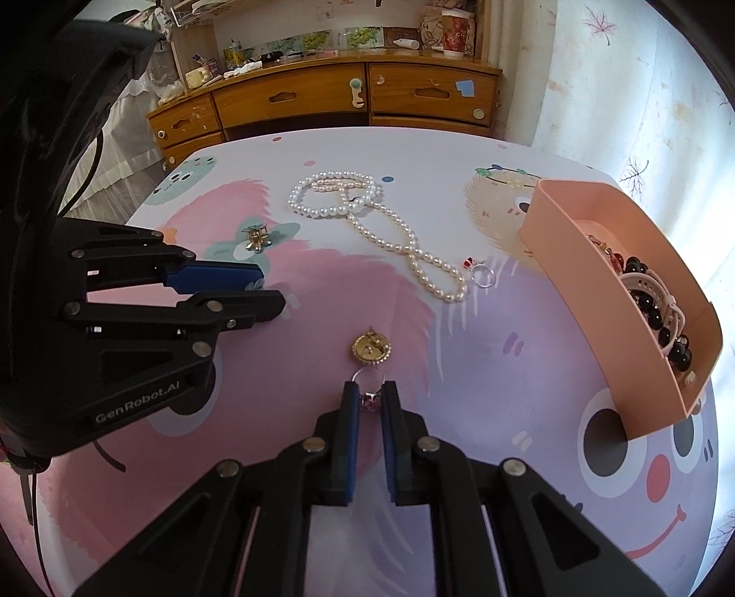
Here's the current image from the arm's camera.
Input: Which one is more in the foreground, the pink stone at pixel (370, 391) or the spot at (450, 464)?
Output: The spot at (450, 464) is in front.
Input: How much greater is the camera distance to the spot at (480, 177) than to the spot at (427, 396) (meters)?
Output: Close to 0.101 m.
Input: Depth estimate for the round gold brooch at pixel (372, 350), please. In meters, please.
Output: It's 0.143 m away.
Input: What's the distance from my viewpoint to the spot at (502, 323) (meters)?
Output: Roughly 0.149 m.
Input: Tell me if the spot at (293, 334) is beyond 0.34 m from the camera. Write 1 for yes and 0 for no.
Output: 0
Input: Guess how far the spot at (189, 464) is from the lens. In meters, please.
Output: Approximately 0.113 m.
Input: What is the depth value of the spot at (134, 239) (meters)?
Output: Somewhere near 0.104 m.
